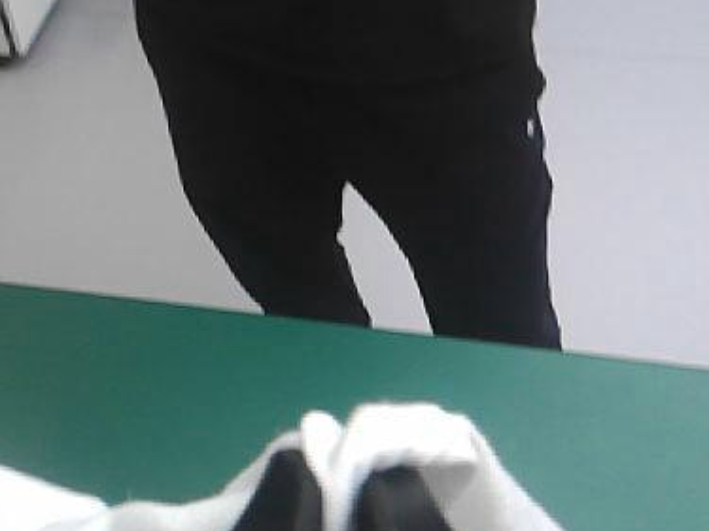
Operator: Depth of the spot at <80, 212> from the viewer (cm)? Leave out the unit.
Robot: 210.6
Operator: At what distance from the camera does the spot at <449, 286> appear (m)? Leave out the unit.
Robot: 1.009
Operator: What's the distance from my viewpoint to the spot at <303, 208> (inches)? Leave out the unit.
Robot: 39.0
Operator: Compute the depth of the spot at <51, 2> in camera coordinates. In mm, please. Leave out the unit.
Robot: 2705
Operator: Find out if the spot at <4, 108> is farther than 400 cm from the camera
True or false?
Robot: false
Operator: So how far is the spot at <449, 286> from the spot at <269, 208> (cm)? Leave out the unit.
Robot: 21.0
